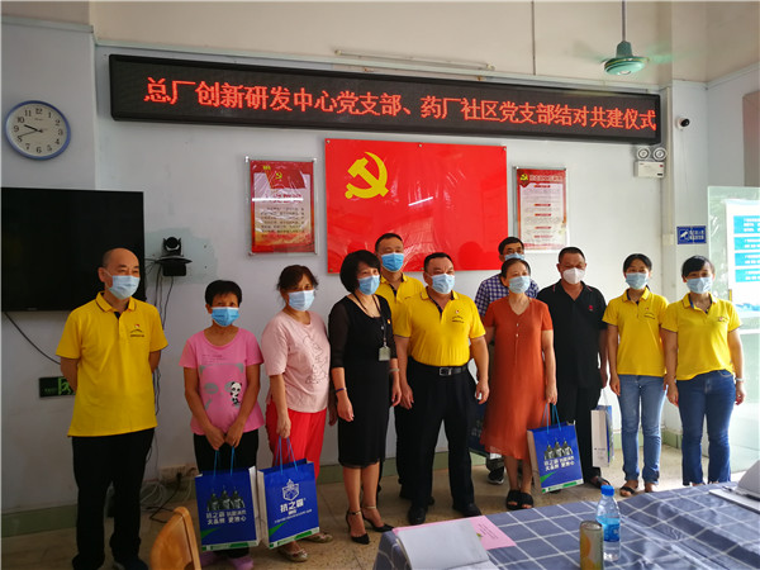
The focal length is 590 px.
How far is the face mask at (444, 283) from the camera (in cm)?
360.0
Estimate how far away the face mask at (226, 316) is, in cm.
300.0
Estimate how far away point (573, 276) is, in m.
3.985
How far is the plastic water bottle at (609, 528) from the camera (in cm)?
149.9
